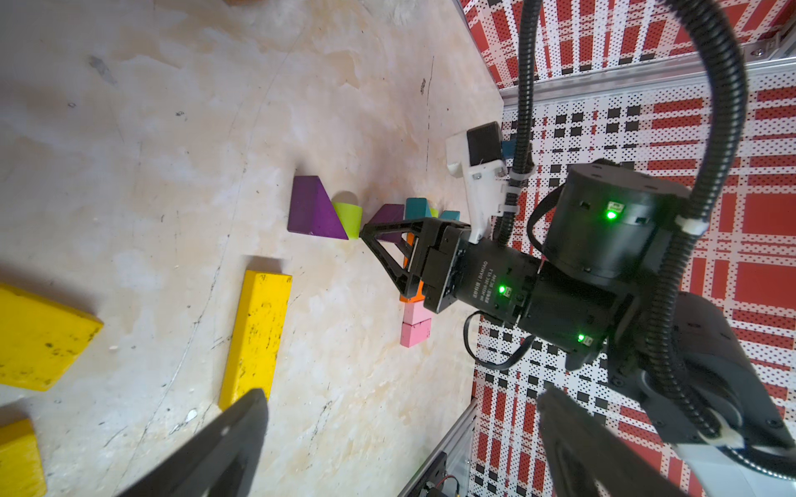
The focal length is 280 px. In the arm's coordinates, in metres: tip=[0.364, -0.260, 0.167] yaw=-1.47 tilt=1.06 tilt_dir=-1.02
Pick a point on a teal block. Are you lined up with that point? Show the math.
Teal block: at (418, 206)
Going straight down, the gripper lands at: (198, 321)
Gap right in the picture: about 0.233 m
Gap up in the picture: about 0.076 m
Picture right, in the arm's axes = (cos(yaw), sin(yaw)) = (cos(-1.47), sin(-1.47)) = (0.101, -0.995)
Picture up, in the arm's axes = (-sin(yaw), cos(yaw)) = (0.995, 0.101)
Move = gap right * picture right + gap up * picture up = 0.233 * (0.101, -0.995) + 0.076 * (0.995, 0.101) = (0.099, -0.224) m
Target = tip + move = (0.364, -0.260) + (0.099, -0.224) = (0.463, -0.484) m
Length of the move = sqrt(0.099^2 + (-0.224)^2) = 0.245 m
Lined up (within 0.02 m)? 0.245 >= 0.02, so no
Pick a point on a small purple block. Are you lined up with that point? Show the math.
Small purple block: at (313, 218)
Going straight down, the gripper lands at: (198, 321)
Gap right in the picture: about 0.065 m
Gap up in the picture: about 0.060 m
Picture right, in the arm's axes = (cos(yaw), sin(yaw)) = (cos(-1.47), sin(-1.47)) = (0.101, -0.995)
Picture up, in the arm's axes = (-sin(yaw), cos(yaw)) = (0.995, 0.101)
Move = gap right * picture right + gap up * picture up = 0.065 * (0.101, -0.995) + 0.060 * (0.995, 0.101) = (0.066, -0.059) m
Target = tip + move = (0.364, -0.260) + (0.066, -0.059) = (0.430, -0.319) m
Length of the move = sqrt(0.066^2 + (-0.059)^2) = 0.089 m
Lined up (within 0.02 m)? 0.089 >= 0.02, so no
